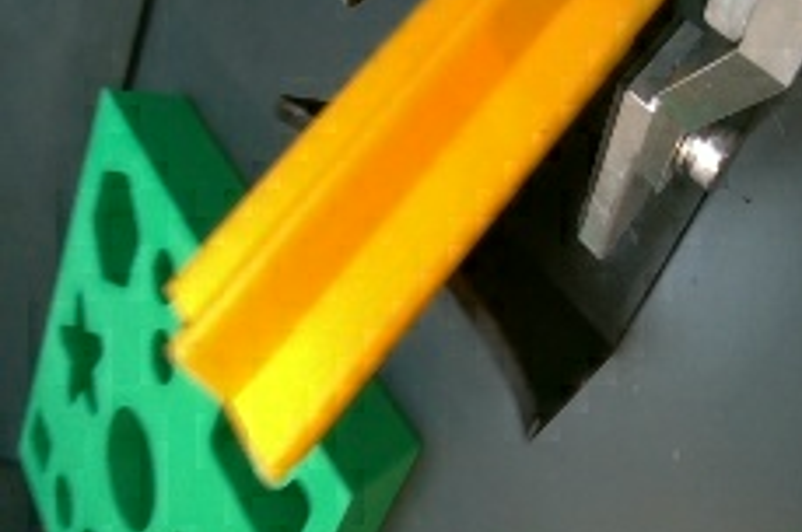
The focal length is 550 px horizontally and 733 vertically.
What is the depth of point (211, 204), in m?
0.292
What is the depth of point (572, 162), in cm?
20.6
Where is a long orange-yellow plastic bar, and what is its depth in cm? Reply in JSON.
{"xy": [306, 288], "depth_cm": 13.9}
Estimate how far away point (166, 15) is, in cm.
36.2
